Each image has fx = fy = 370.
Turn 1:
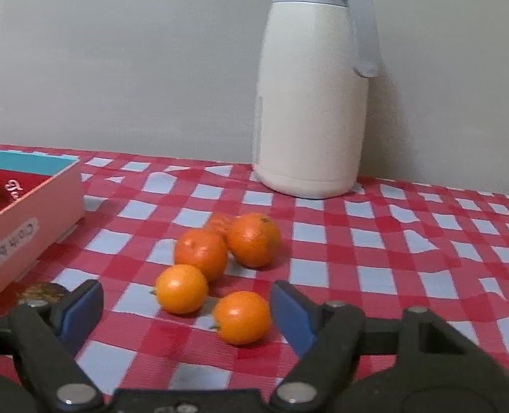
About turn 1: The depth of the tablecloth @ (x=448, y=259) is 31 centimeters.
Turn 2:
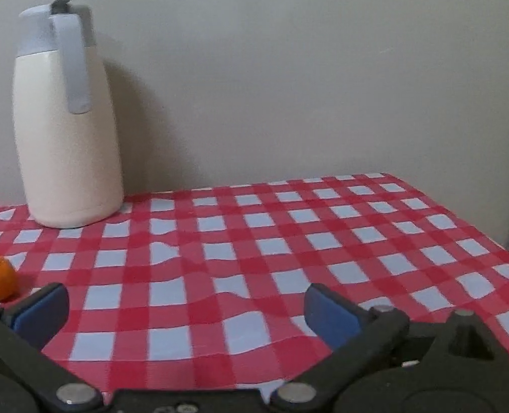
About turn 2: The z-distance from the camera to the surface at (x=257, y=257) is 36 centimeters.
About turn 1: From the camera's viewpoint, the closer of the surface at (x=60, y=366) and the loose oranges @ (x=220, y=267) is the surface at (x=60, y=366).
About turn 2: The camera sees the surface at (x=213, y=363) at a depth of 23 centimeters.
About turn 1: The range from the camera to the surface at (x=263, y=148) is 41 centimeters.
